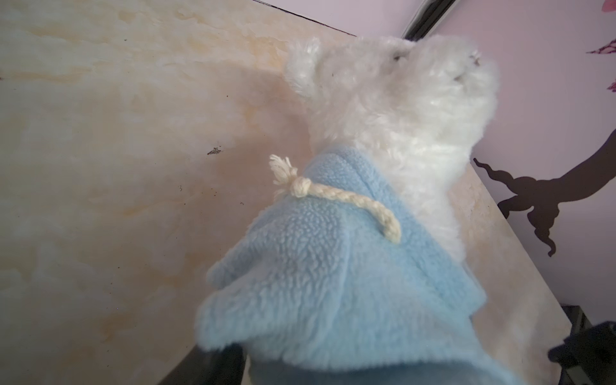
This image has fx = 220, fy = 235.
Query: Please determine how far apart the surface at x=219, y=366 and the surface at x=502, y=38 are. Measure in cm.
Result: 74.9 cm
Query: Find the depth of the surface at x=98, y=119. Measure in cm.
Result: 18.3 cm
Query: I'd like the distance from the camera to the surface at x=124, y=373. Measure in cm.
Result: 13.1 cm
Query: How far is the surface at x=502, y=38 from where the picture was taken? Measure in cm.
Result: 50.7 cm
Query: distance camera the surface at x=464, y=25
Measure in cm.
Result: 56.2 cm
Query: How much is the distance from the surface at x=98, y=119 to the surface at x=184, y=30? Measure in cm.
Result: 16.1 cm
